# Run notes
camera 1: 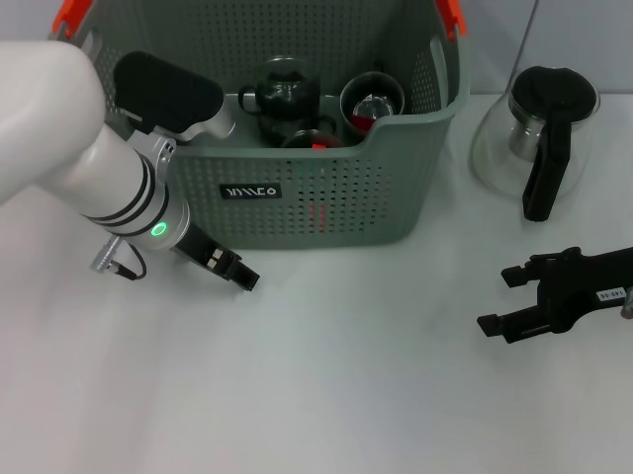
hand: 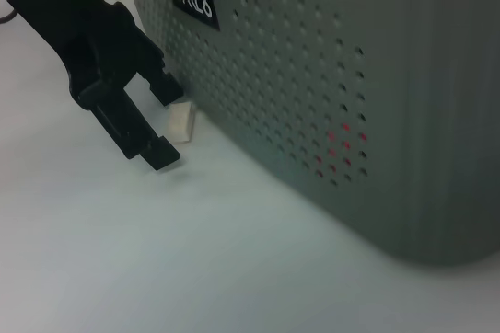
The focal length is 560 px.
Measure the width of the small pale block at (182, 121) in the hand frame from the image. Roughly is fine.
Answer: 0.02 m.
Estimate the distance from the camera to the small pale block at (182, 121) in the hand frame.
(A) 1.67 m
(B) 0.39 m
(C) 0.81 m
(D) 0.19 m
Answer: (B) 0.39 m
